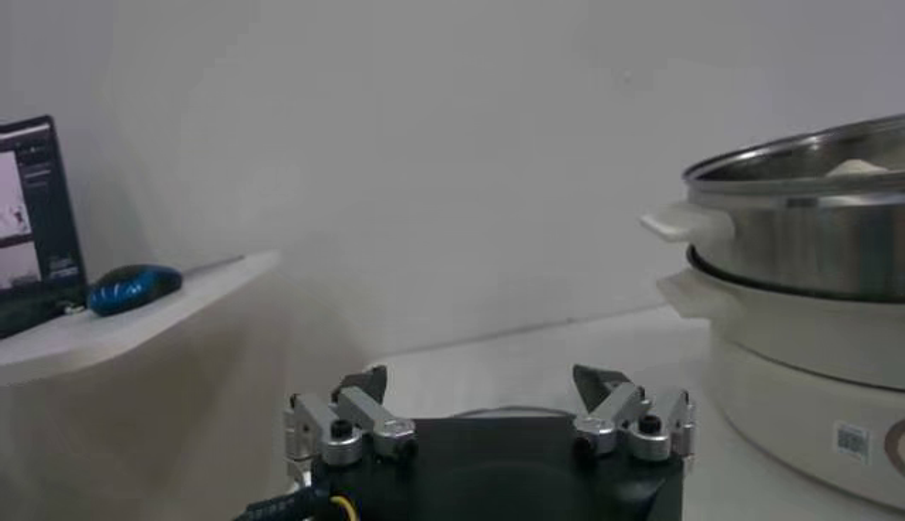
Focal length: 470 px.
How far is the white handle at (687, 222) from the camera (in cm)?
36.6
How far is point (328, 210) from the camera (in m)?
0.68
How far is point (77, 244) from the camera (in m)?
0.64
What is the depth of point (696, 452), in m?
0.38
